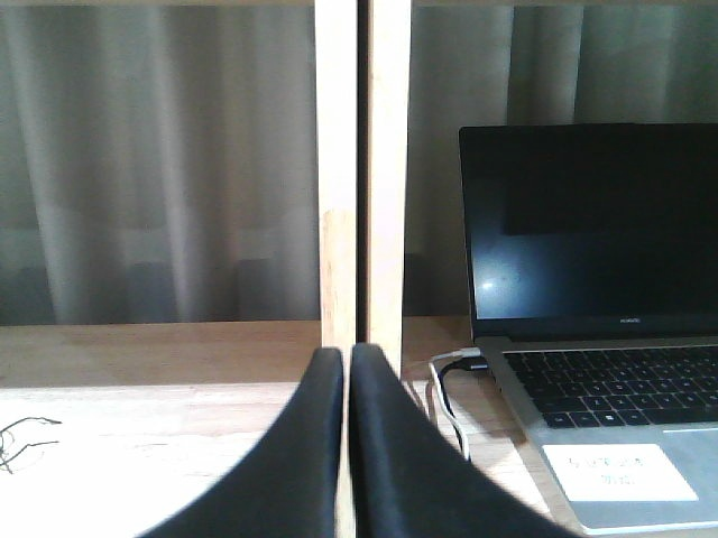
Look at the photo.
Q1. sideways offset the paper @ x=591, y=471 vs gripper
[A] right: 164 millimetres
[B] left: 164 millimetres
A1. [A]

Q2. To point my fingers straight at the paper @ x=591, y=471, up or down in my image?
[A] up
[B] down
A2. [B]

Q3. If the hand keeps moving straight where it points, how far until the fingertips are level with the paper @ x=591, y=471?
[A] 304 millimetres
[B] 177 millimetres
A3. [B]

